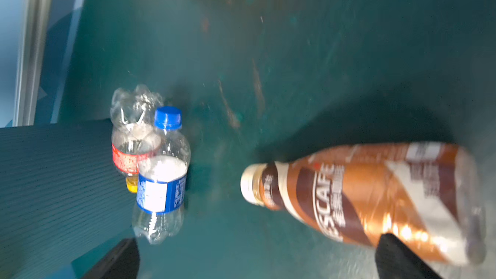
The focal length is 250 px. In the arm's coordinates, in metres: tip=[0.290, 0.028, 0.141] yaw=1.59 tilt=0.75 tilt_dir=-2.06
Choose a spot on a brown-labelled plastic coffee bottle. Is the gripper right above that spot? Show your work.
Brown-labelled plastic coffee bottle: at (372, 200)
Where the gripper would land: (325, 181)
Error right in the image ≈ 0.028 m
Error up in the image ≈ -0.001 m
Image right, in the arm's axes = (cos(yaw), sin(yaw)) = (cos(1.59), sin(1.59)) = (-0.019, 1.000)
Image up, in the arm's axes = (-sin(yaw), cos(yaw)) = (-1.000, -0.019)
Move = error right × image right + error up × image up = 0.028 × (-0.019, 1.000) + (-0.001) × (-1.000, -0.019) = (0.000, 0.028) m
Goal = tip + move = (0.290, 0.028) + (0.000, 0.028) = (0.290, 0.056) m
Distance to move = √(0.000² + 0.028²) = 0.028 m
Lined up (within 0.02 m)? 0.028 ≥ 0.02, so no
